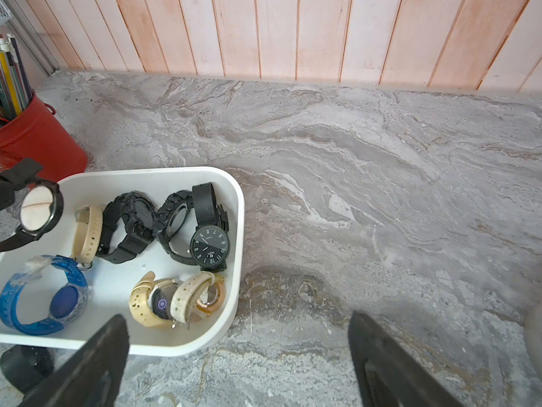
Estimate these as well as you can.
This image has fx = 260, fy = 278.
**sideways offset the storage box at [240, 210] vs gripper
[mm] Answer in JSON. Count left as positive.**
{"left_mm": 3}

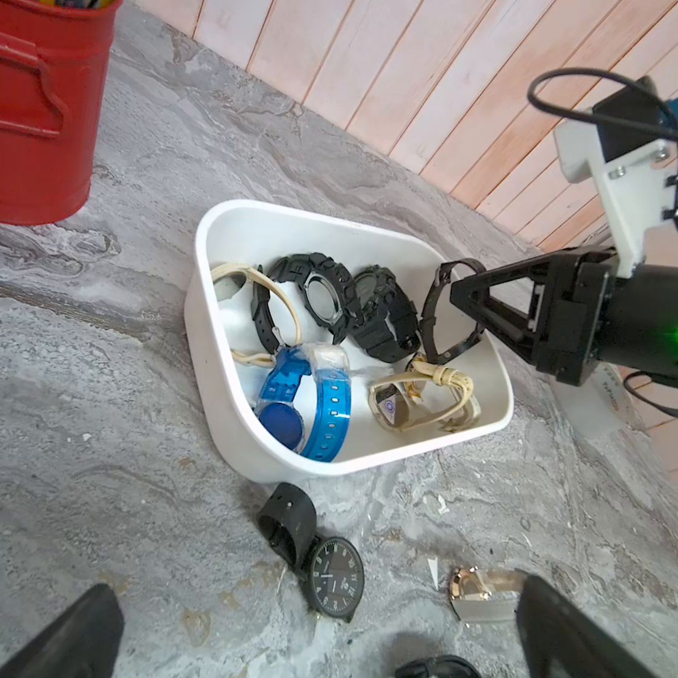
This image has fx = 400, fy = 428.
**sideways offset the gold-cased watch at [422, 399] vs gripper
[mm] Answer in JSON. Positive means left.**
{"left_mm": -81}

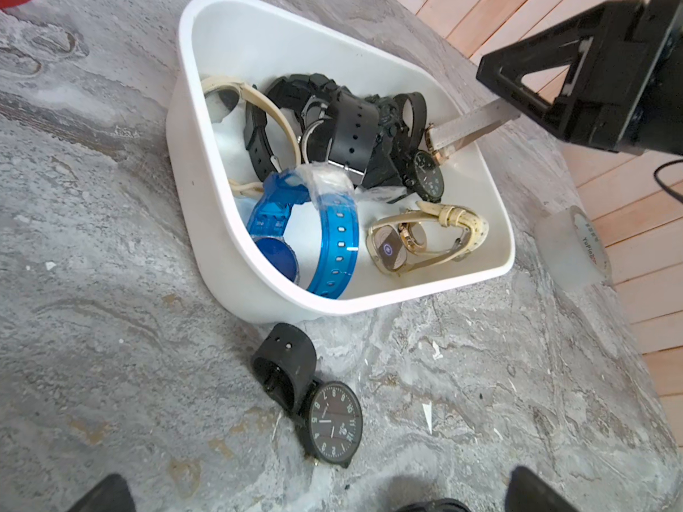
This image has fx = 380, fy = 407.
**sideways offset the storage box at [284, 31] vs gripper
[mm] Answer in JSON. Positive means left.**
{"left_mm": 19}

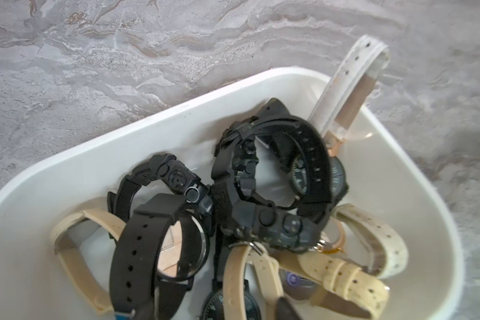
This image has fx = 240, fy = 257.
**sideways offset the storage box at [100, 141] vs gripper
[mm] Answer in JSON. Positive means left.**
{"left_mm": 65}

